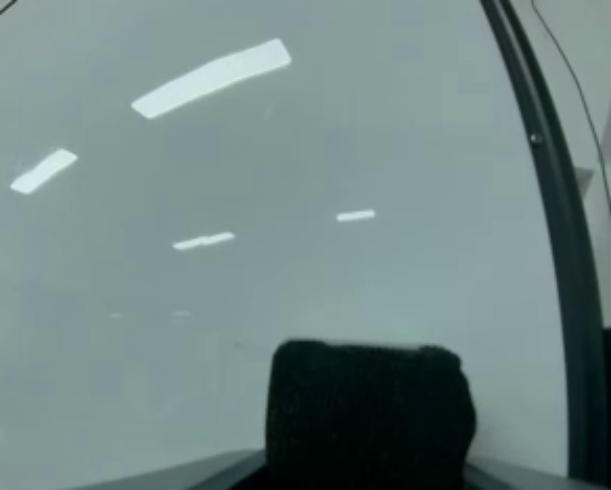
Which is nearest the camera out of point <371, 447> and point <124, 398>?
Point <371, 447>.
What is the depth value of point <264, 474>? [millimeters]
About 89 mm.
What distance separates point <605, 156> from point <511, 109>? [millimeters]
About 712 mm.
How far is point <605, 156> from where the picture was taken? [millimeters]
About 529 mm.
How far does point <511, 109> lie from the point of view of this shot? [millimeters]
About 134 mm.
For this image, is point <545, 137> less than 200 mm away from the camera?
Yes.
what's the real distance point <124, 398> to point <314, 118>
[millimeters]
About 163 mm.
